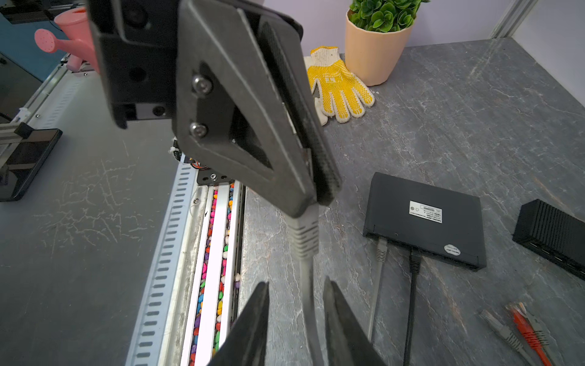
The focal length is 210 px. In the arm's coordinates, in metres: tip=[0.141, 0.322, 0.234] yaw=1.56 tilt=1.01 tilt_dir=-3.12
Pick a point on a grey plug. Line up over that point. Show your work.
Grey plug: at (304, 235)
Going straight down, the gripper lands at: (302, 304)
Error right in the image: about 0.006 m
Error up in the image: about 0.018 m
Image right, in the arm's axes = (cos(yaw), sin(yaw)) = (cos(1.56), sin(1.56)) = (0.011, 1.000)
Image up, in the arm's axes = (-sin(yaw), cos(yaw)) = (-1.000, 0.011)
Move = error right * image right + error up * image up = 0.006 * (0.011, 1.000) + 0.018 * (-1.000, 0.011) = (-0.018, 0.006) m
New position = tip + move = (0.141, 0.322) + (-0.018, 0.006) = (0.123, 0.328) m
Length of the move = sqrt((-0.018)^2 + 0.006^2) = 0.019 m
Lined up to begin with (within 0.02 m)? 0.019 < 0.02, so yes
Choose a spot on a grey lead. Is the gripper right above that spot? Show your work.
Grey lead: at (381, 250)
Going straight down, the gripper lands at: (302, 304)
Error right in the image: about 0.117 m
Error up in the image: about 0.061 m
Image right, in the arm's axes = (cos(yaw), sin(yaw)) = (cos(1.56), sin(1.56)) = (0.011, 1.000)
Image up, in the arm's axes = (-sin(yaw), cos(yaw)) = (-1.000, 0.011)
Move = error right * image right + error up * image up = 0.117 * (0.011, 1.000) + 0.061 * (-1.000, 0.011) = (-0.060, 0.118) m
New position = tip + move = (0.141, 0.322) + (-0.060, 0.118) = (0.081, 0.440) m
Length of the move = sqrt((-0.060)^2 + 0.118^2) = 0.132 m
Lined up (within 0.02 m)? 0.132 >= 0.02, so no
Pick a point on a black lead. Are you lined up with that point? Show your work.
Black lead: at (413, 259)
Going straight down, the gripper lands at: (302, 304)
Error right in the image: about 0.158 m
Error up in the image: about 0.048 m
Image right, in the arm's axes = (cos(yaw), sin(yaw)) = (cos(1.56), sin(1.56)) = (0.011, 1.000)
Image up, in the arm's axes = (-sin(yaw), cos(yaw)) = (-1.000, 0.011)
Move = error right * image right + error up * image up = 0.158 * (0.011, 1.000) + 0.048 * (-1.000, 0.011) = (-0.046, 0.159) m
New position = tip + move = (0.141, 0.322) + (-0.046, 0.159) = (0.095, 0.481) m
Length of the move = sqrt((-0.046)^2 + 0.159^2) = 0.166 m
Lined up (within 0.02 m)? 0.166 >= 0.02, so no
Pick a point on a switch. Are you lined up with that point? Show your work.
Switch: at (424, 218)
Going straight down, the gripper lands at: (302, 304)
Error right in the image: about 0.188 m
Error up in the image: about 0.101 m
Image right, in the arm's axes = (cos(yaw), sin(yaw)) = (cos(1.56), sin(1.56)) = (0.011, 1.000)
Image up, in the arm's axes = (-sin(yaw), cos(yaw)) = (-1.000, 0.011)
Move = error right * image right + error up * image up = 0.188 * (0.011, 1.000) + 0.101 * (-1.000, 0.011) = (-0.099, 0.189) m
New position = tip + move = (0.141, 0.322) + (-0.099, 0.189) = (0.042, 0.511) m
Length of the move = sqrt((-0.099)^2 + 0.189^2) = 0.213 m
Lined up (within 0.02 m)? 0.213 >= 0.02, so no
